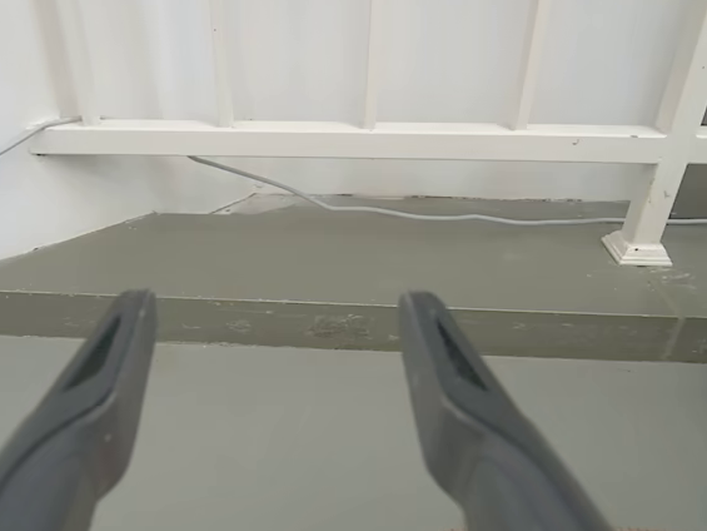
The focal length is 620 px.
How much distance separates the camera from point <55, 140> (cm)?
80 centimetres
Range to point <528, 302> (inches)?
33 inches
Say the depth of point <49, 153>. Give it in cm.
80 centimetres
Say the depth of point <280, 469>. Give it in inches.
26 inches
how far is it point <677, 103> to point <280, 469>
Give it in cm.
66 centimetres
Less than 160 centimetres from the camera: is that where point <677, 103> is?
Yep
